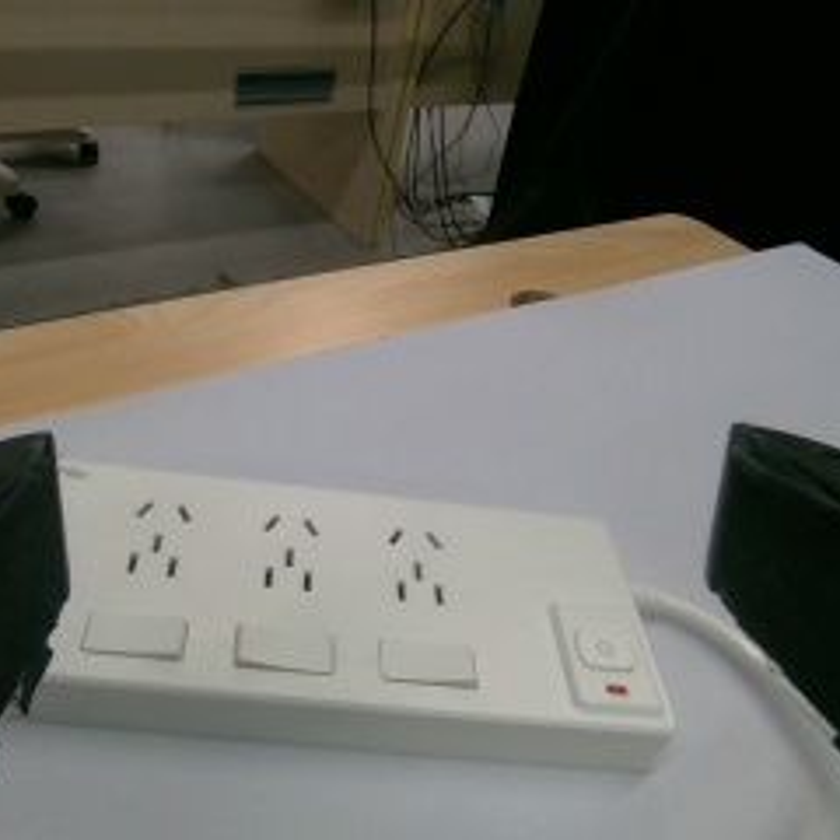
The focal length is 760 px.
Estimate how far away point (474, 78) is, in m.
1.61
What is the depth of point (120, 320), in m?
0.42
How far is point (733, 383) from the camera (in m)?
0.42
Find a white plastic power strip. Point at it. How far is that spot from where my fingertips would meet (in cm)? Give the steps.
Where the fingertips would meet: pixel (373, 470), depth ≈ 11.4 cm
White plastic power strip: pixel (288, 614), depth ≈ 23.9 cm
Forward = object depth − fingertip depth = 23.9 − 11.4 = 12.5 cm
Right of the fingertips ≈ -1.6 cm
Down from the fingertips ≈ 5.3 cm
Straight-line distance = √(forward² + right² + down²) = √(12.5² + (-1.6)² + 5.3²) = 13.7 cm
